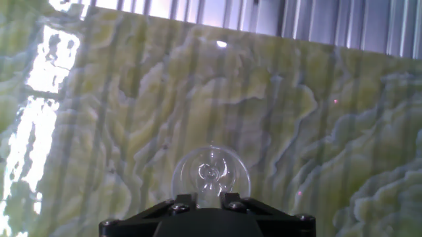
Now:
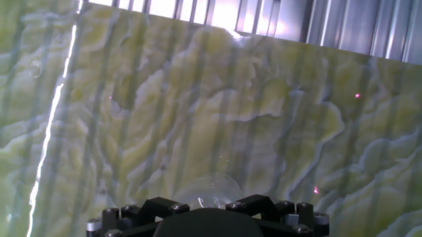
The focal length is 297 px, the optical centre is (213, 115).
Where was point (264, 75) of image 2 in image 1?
[249, 64]
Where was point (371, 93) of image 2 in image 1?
[337, 76]
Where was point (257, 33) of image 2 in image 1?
[241, 29]
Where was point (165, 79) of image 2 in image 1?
[164, 70]
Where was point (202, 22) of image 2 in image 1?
[194, 22]
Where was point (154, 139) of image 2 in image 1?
[157, 123]
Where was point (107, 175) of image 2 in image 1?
[115, 156]
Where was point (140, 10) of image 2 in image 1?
[141, 13]
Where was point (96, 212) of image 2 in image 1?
[106, 190]
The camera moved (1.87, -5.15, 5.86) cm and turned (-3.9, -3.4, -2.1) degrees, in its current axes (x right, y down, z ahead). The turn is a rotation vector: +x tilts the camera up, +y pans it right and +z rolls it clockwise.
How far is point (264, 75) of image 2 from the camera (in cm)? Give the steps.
Match in image 1: (249, 64)
Lens distortion: small
With the camera's turn undone = (249, 64) rotated by (3.9, 3.4, 2.1) degrees = (270, 44)
Disparity in y = 44 - 75 = -31 px
Pixels from centre = 44 - 115 = -71 px
Depth = (focal length * move down - pixels from centre * move ahead) / disparity = (297 * (-5.15) - (-71) * 5.86) / (-31) = (-1529.55 - (-416.06)) / (-31) = -1113.49 / (-31) = 35.9 cm
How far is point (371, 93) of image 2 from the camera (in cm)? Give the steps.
Match in image 1: (337, 76)
Lens distortion: small
With the camera's turn undone = (337, 76) rotated by (3.9, 3.4, 2.1) degrees = (362, 59)
Disparity in y = 59 - 93 = -34 px
Pixels from centre = 59 - 115 = -56 px
Depth = (focal length * move down - pixels from centre * move ahead) / disparity = (297 * (-5.15) - (-56) * 5.86) / (-34) = (-1529.55 - (-328.16)) / (-34) = -1201.39 / (-34) = 35.3 cm
